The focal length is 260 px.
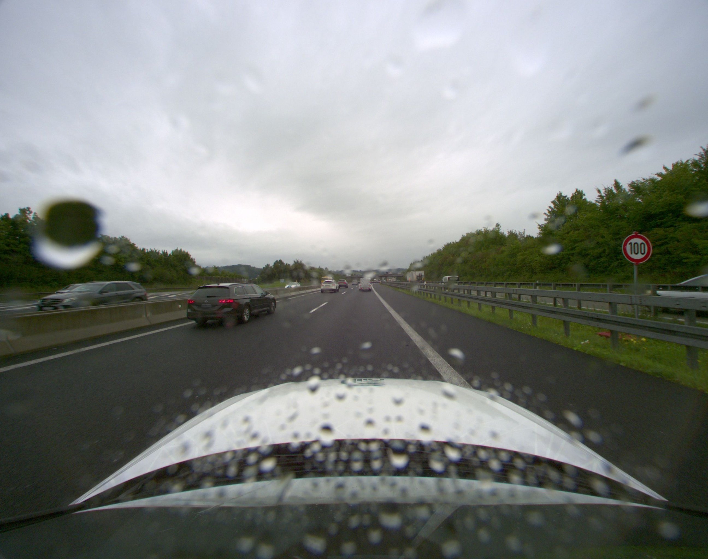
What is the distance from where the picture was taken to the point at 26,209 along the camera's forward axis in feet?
130

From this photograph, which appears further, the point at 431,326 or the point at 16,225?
the point at 16,225

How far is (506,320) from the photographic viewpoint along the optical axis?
29.8 feet

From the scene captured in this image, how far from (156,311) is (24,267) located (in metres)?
45.4

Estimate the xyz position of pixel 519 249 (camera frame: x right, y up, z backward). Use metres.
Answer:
(24.36, 4.25, -40.12)

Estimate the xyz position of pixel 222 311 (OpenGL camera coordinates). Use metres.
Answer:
(-4.25, -1.04, -8.25)

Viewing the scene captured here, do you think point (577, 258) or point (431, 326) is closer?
point (431, 326)

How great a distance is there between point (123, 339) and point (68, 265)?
173 feet

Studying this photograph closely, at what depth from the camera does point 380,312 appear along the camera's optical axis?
40.5 feet

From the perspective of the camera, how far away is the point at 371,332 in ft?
24.8

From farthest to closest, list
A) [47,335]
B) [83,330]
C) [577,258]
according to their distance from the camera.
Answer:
[577,258], [83,330], [47,335]

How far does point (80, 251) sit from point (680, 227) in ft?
250

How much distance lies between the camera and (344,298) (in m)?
22.3

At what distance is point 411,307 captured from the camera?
1442cm

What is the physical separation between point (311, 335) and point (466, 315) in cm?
672

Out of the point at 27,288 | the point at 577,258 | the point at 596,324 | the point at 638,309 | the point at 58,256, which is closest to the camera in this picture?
the point at 596,324

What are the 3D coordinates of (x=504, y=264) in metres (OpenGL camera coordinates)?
(23.84, 2.12, -43.48)

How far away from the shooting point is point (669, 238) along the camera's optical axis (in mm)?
19684

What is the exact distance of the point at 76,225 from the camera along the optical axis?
46.3 m

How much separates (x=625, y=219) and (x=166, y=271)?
8250 cm

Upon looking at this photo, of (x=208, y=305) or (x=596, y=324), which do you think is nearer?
(x=596, y=324)

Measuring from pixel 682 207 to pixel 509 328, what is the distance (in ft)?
84.8

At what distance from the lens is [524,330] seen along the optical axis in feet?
24.9
